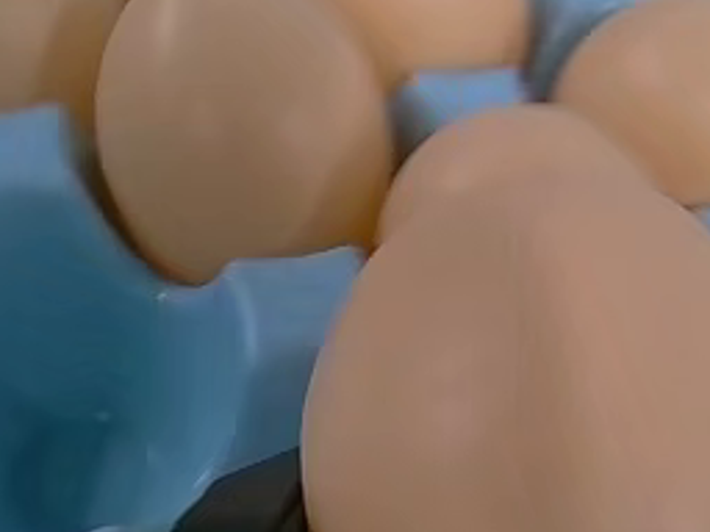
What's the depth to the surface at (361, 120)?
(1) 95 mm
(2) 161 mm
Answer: 2
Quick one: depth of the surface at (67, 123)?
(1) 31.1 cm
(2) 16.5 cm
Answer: 2
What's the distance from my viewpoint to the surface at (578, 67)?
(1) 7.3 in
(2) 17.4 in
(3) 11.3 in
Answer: 1
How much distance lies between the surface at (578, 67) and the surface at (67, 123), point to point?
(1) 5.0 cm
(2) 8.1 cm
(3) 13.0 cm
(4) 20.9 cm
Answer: 2
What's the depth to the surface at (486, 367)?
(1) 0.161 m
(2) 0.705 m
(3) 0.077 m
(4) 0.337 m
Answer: 3
